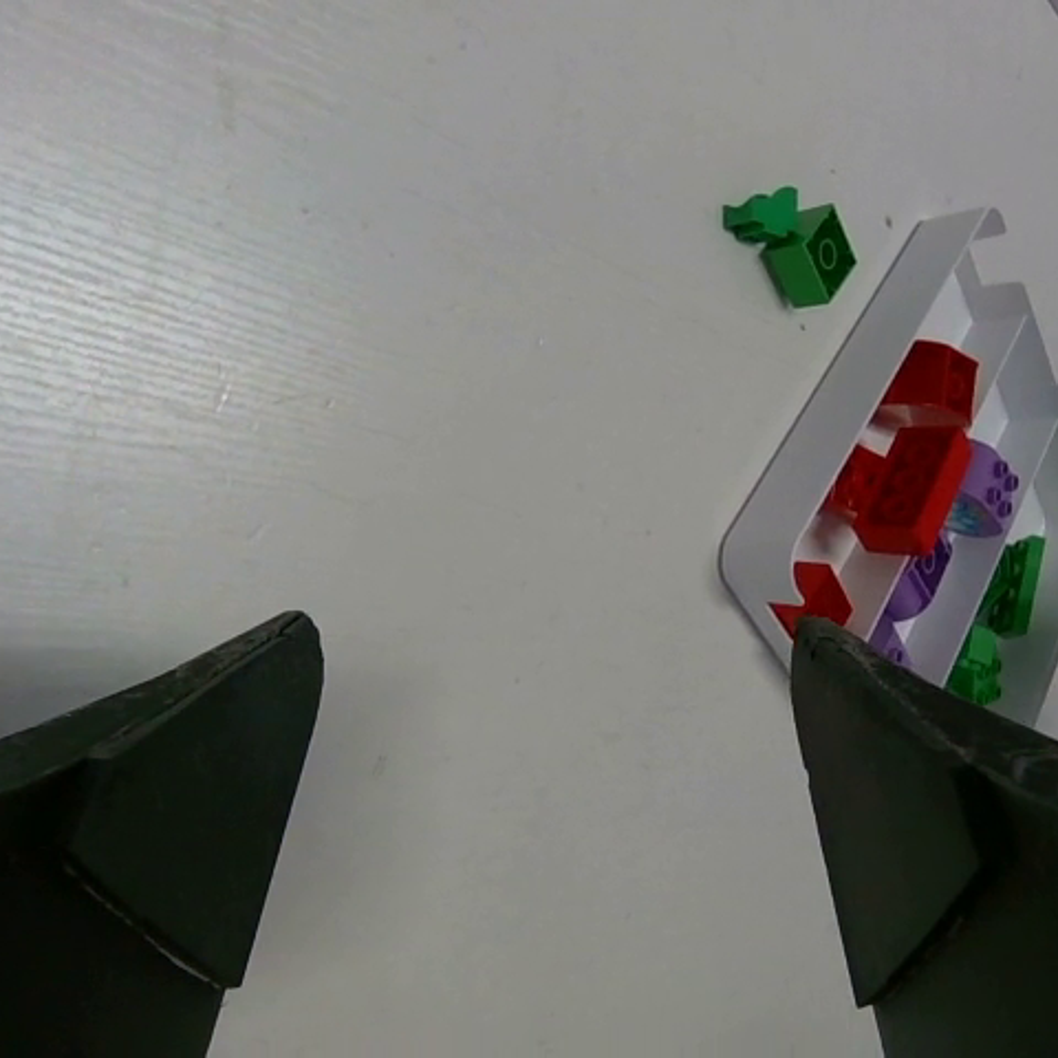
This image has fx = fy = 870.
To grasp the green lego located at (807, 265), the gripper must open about 1.6 inches.
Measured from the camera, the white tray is 16.6 inches away.
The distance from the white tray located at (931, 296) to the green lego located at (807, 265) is 3.4 inches.
